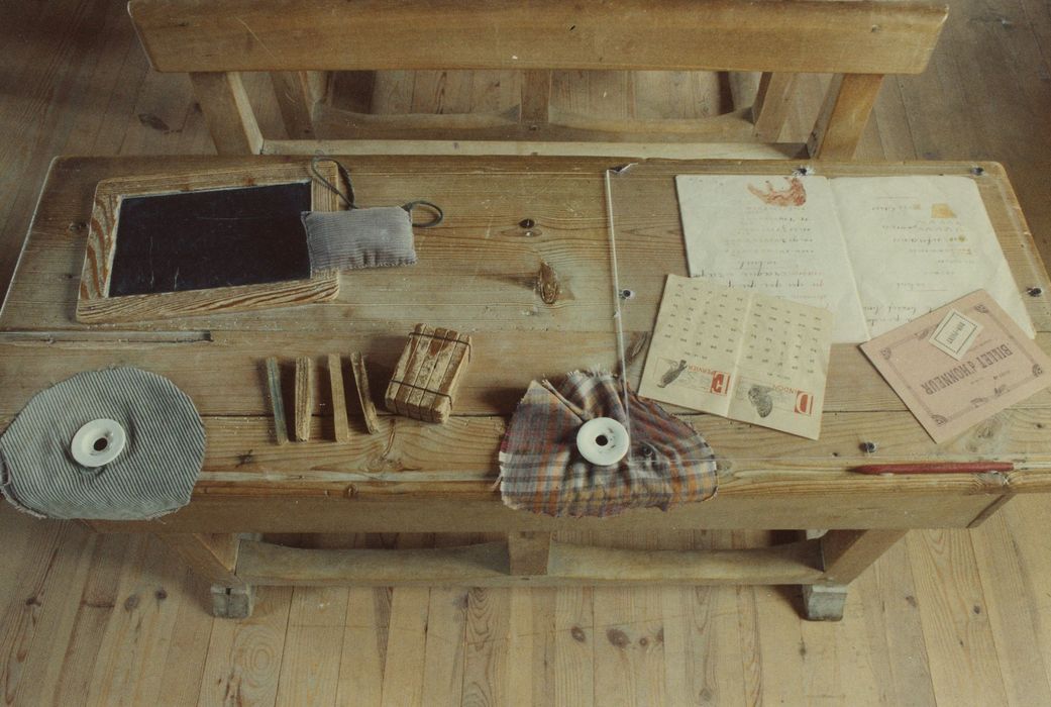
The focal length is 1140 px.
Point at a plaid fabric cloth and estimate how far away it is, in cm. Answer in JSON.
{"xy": [590, 485], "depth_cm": 115.1}
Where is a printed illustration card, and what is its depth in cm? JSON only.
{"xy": [740, 355], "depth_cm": 124.1}
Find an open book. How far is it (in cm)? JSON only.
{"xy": [849, 244], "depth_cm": 133.1}
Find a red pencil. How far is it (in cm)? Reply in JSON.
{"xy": [937, 469], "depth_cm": 117.5}
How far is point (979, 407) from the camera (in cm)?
121.1
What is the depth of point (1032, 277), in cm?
130.4
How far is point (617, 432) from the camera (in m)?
1.168
